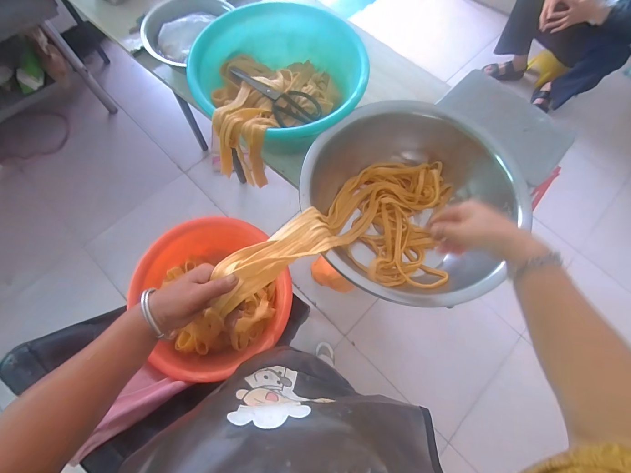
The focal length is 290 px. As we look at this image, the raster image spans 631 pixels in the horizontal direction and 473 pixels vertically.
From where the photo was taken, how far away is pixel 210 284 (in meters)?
0.35

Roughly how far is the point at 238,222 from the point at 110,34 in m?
0.71

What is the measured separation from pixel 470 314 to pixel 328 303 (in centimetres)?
68.5

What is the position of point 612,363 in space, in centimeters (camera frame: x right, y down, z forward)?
(28.5, 12.2, 27.5)

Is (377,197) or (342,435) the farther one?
(377,197)

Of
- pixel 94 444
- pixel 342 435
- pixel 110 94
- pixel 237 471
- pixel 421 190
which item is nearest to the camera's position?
pixel 237 471

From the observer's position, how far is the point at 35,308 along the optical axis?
4.579 feet

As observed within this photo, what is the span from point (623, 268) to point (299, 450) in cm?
231.8

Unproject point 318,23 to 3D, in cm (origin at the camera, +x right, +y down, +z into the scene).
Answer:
(0.9, -55.7, 74.8)

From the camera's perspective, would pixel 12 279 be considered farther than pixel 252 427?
Yes

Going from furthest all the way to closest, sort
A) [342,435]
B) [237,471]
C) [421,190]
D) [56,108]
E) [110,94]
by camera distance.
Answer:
[110,94]
[56,108]
[421,190]
[342,435]
[237,471]

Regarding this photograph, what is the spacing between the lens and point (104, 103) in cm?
156.2

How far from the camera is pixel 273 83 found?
2.269 feet

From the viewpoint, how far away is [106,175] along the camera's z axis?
1.59 meters

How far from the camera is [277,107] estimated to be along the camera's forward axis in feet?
2.23

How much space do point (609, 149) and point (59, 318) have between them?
10.640 ft

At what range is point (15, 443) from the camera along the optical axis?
282 mm

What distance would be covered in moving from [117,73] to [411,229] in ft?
6.00

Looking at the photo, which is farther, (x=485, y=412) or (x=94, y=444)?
(x=485, y=412)

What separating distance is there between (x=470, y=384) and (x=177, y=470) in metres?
1.46

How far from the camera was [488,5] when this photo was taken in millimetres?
1623

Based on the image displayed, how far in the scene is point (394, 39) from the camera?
1927mm

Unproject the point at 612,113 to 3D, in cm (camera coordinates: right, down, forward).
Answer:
(180.2, -74.8, 174.0)
